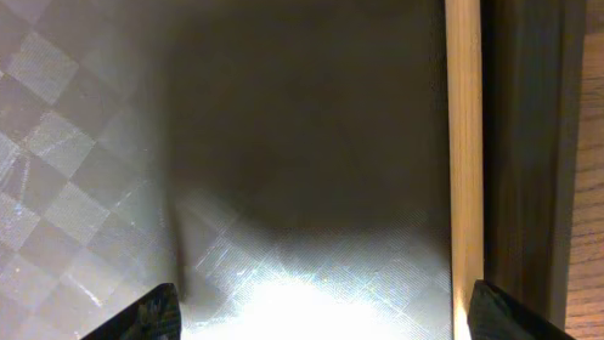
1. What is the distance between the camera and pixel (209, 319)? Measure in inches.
Its depth is about 4.3in.
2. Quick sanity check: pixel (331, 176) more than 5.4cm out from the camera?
Yes.
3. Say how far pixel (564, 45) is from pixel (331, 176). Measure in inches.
approx 2.5in
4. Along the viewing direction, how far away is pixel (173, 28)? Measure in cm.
The depth is 9.2cm.
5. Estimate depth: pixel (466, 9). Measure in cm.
It's 8.7cm away.
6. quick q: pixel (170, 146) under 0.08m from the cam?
No.
